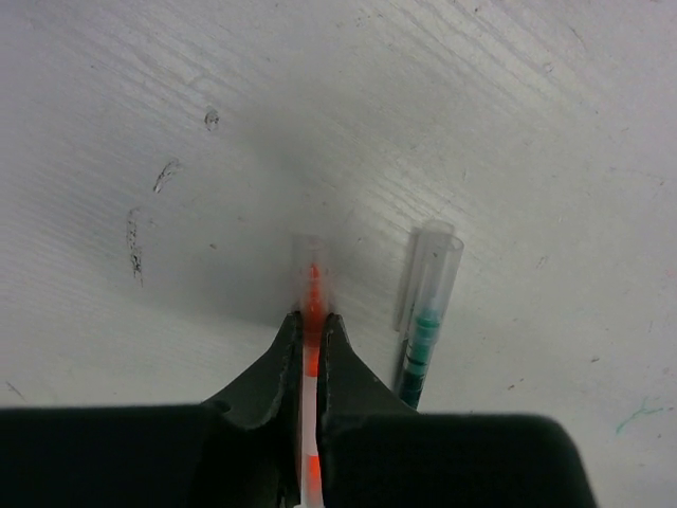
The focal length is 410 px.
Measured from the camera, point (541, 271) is 14.7 centimetres away.
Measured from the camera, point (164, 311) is 14.3 centimetres away.
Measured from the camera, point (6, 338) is 14.4 centimetres away.
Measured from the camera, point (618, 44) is 11.1 centimetres away.
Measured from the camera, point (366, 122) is 11.7 centimetres away.
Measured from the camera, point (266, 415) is 6.8 centimetres away.
